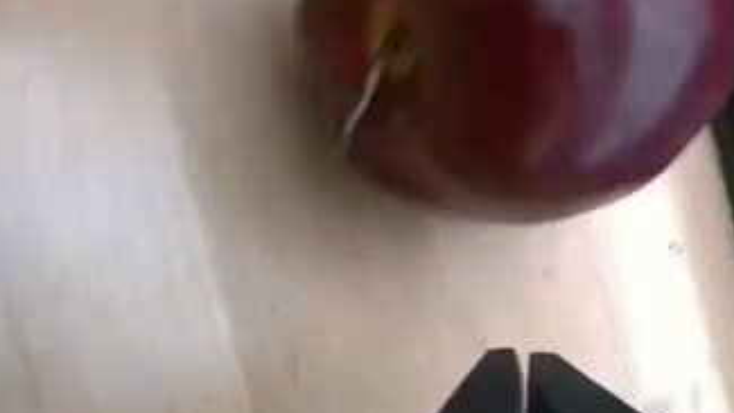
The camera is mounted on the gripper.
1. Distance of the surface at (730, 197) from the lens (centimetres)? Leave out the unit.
21.6
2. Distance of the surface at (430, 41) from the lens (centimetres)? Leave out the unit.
11.5
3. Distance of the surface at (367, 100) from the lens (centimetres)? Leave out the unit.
12.5
